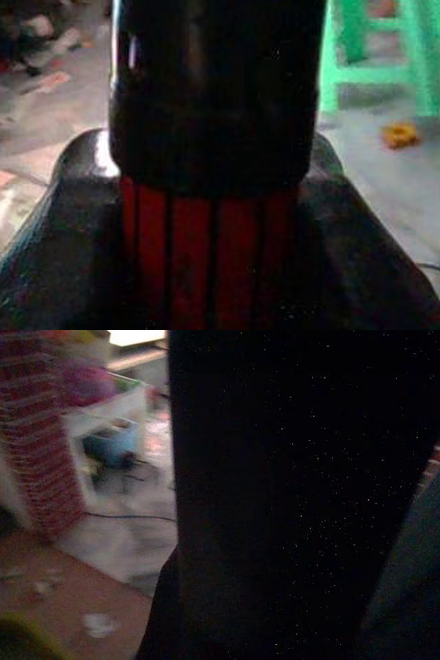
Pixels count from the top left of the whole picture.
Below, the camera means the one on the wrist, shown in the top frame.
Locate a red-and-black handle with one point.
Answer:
(214,130)

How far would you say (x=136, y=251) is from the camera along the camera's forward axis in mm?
65

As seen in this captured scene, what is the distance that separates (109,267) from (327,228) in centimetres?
2.4

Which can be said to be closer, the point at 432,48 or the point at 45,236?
the point at 45,236

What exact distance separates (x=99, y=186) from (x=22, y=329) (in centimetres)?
2.1

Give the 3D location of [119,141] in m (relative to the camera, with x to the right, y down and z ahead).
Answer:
(-0.011, -0.003, 0.063)

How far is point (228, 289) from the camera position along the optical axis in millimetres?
65

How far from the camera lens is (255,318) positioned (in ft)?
0.22

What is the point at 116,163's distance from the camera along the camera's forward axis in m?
0.06

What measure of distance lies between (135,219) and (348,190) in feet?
0.09

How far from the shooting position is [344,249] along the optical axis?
65 millimetres

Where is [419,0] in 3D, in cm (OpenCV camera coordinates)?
(43.5, -36.2, 130.1)

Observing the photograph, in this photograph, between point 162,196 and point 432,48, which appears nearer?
point 162,196

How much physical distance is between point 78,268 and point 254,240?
0.02 metres

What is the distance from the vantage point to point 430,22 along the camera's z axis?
134.6cm

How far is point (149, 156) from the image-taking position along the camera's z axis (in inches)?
2.38

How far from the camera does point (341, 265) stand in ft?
0.21
